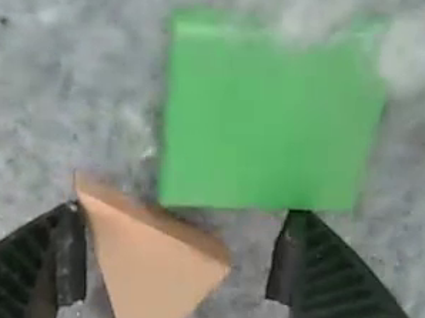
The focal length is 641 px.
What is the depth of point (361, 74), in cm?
10.6
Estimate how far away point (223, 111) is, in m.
0.107
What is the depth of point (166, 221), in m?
0.124
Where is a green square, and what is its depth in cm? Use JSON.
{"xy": [268, 116], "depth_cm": 10.7}
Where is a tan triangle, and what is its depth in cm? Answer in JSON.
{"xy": [151, 272], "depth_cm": 12.3}
